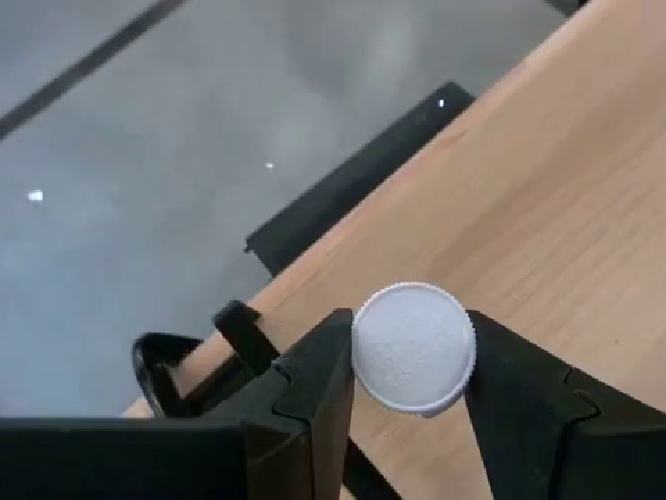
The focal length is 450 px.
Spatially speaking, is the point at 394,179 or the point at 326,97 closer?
the point at 394,179

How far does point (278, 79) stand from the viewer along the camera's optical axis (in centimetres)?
144.4

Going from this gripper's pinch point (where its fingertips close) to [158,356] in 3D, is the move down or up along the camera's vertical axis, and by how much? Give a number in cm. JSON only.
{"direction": "down", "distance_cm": 5.3}

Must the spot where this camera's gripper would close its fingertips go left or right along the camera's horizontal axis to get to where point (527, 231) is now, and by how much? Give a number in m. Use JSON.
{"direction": "right", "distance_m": 0.063}

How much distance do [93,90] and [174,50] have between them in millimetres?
292

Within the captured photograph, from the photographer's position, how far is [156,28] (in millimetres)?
1570

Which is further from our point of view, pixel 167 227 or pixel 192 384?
pixel 167 227

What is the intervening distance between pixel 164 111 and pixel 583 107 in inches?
58.28

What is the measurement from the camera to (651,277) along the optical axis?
6.76 inches

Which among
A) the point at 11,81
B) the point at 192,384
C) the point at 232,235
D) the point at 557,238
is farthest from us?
the point at 11,81

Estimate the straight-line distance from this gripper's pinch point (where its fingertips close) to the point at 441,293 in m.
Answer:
0.023

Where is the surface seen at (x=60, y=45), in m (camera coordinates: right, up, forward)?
(-0.922, 0.696, 1.610)

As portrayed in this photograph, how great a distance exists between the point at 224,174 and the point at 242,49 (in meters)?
0.442

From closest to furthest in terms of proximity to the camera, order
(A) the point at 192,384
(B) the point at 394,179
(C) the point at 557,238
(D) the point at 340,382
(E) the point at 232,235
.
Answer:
(D) the point at 340,382 < (C) the point at 557,238 < (B) the point at 394,179 < (A) the point at 192,384 < (E) the point at 232,235

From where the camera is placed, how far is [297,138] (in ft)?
4.519

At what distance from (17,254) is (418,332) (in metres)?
1.633

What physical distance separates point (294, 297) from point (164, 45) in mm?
1622

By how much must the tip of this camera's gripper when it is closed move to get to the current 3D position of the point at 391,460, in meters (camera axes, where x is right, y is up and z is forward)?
(0.002, -0.059, 0.059)

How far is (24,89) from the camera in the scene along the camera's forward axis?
1.578 metres

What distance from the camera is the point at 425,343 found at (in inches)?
3.38

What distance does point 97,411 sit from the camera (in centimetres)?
125.6

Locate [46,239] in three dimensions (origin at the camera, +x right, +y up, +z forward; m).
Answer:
(-0.851, 0.031, 1.413)

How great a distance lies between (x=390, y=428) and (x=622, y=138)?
0.526 feet

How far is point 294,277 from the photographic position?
0.195m

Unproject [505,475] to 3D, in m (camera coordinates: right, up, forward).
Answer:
(0.031, -0.040, 0.077)

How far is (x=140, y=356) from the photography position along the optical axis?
0.306 meters

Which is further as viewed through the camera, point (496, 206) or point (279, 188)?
point (279, 188)
